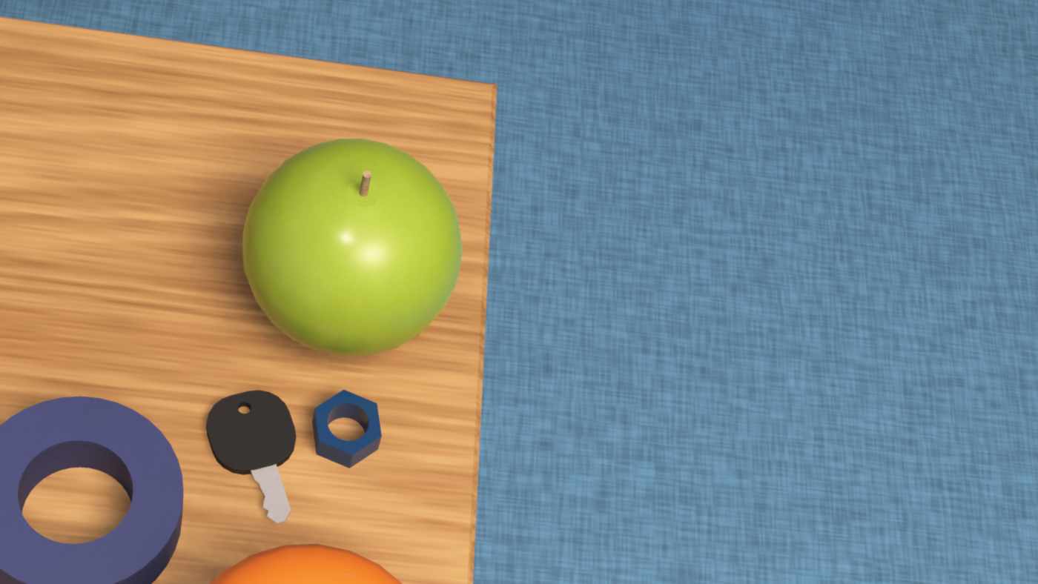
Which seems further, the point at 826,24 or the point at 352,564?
the point at 826,24

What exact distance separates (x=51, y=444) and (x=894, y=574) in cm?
115.5

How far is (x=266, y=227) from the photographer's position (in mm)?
537

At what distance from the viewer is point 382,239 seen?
1.739 feet

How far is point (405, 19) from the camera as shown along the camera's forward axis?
5.803 ft

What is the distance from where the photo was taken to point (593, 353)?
1.62 metres

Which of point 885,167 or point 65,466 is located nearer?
point 65,466

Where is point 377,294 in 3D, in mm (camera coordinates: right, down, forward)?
(-42, 1, 531)

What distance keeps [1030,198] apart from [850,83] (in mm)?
211

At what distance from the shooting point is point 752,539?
1557 millimetres

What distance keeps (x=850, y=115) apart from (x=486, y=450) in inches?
21.22

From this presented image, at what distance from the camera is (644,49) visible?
180.4 cm

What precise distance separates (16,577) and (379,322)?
4.93 inches

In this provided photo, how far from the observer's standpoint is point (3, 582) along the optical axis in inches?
20.15

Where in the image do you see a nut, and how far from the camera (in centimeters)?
(352,410), 56.1 centimeters

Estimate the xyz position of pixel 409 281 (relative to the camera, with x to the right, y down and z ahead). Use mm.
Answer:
(-32, -3, 535)

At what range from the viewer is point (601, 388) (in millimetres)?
1604

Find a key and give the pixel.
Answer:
[255, 444]

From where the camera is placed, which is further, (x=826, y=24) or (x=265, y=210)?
(x=826, y=24)
